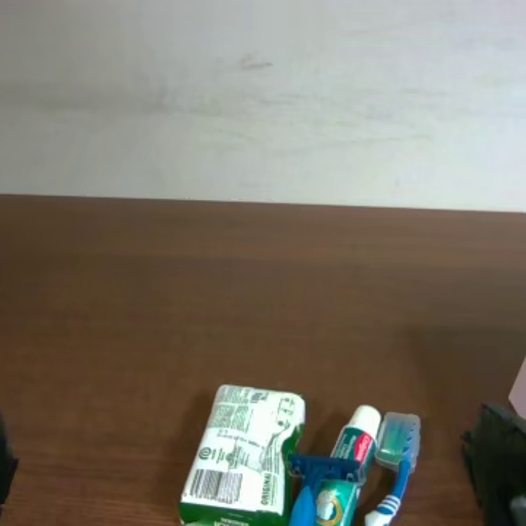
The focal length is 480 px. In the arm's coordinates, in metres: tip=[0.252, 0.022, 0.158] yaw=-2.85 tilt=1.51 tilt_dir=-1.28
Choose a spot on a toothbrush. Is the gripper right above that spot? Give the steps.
Toothbrush: pixel (393, 441)
Going straight down, the gripper lands: below the image
Error right in the image ≈ 0.092 m
Error up in the image ≈ 0.127 m
Image right, in the arm's axes = (cos(yaw), sin(yaw)) = (cos(-2.85), sin(-2.85)) = (-0.958, -0.287)
Image up, in the arm's axes = (-sin(yaw), cos(yaw)) = (0.287, -0.958)
Move = error right × image right + error up × image up = 0.092 × (-0.958, -0.287) + 0.127 × (0.287, -0.958) = (-0.052, -0.148) m
New position = tip + move = (0.252, 0.022) + (-0.052, -0.148) = (0.200, -0.126) m
Distance to move = √((-0.052)² + (-0.148)²) = 0.157 m
Lined up (within 0.02 m)? 0.157 ≥ 0.02, so no
